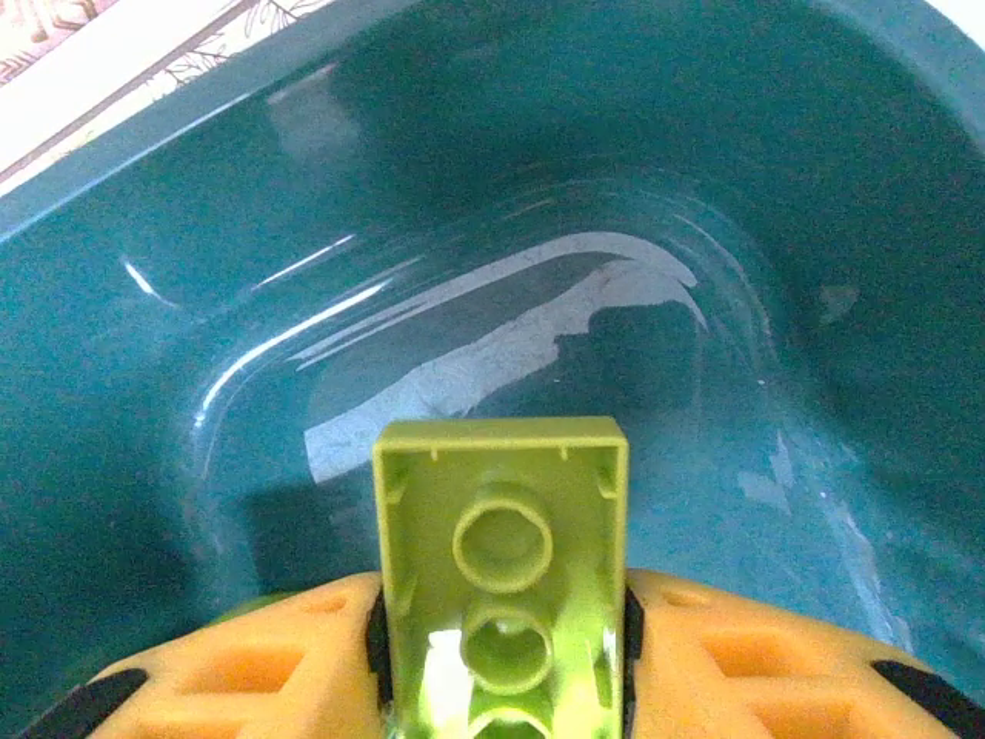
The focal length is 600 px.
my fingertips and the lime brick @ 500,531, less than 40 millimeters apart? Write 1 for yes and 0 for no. 1
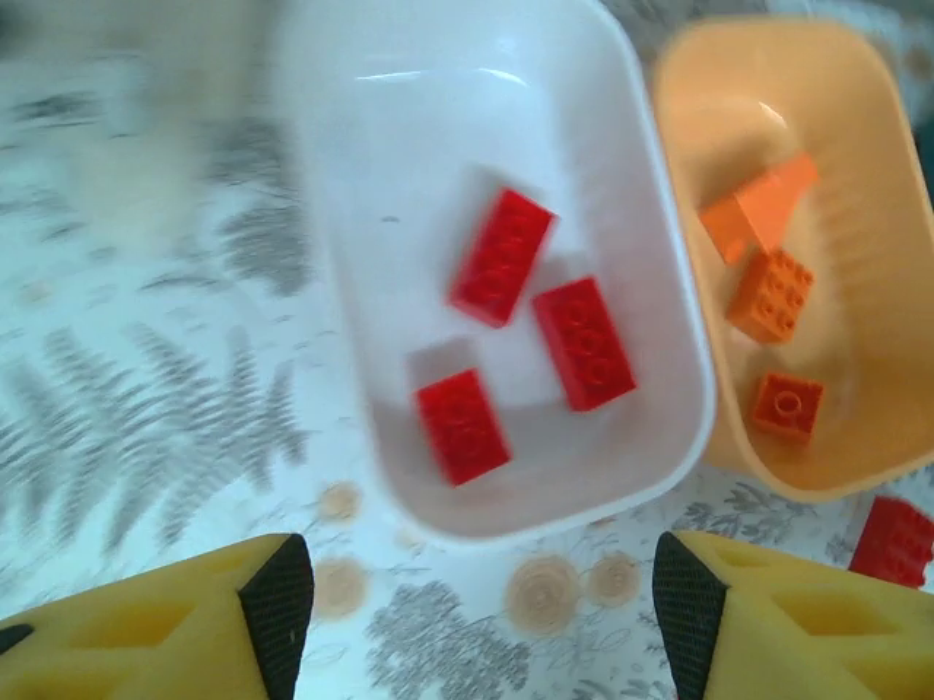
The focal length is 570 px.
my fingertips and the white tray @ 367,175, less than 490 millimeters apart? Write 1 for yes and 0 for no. 1
